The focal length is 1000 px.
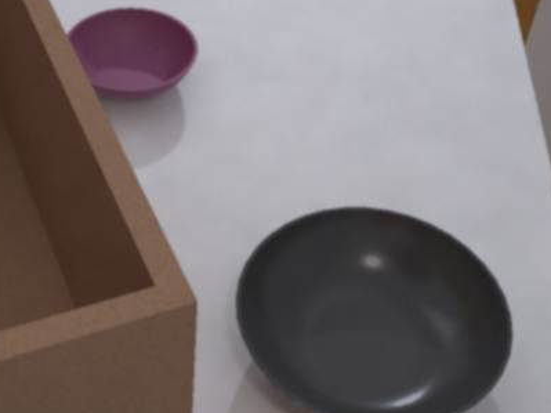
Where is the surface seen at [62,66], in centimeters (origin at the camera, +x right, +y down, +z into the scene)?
(-11.2, -7.3, 52.2)

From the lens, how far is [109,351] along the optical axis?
42.2cm

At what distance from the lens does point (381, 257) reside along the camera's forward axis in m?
0.721

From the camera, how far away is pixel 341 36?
3.033ft

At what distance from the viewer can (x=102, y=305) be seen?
41.8 centimetres

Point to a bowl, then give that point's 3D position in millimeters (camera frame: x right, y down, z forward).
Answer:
[373, 319], at (68, 79, 697)

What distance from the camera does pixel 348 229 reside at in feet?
2.361

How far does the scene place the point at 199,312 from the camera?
693mm

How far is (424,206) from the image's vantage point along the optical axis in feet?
2.568

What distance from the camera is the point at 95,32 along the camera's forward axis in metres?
0.866
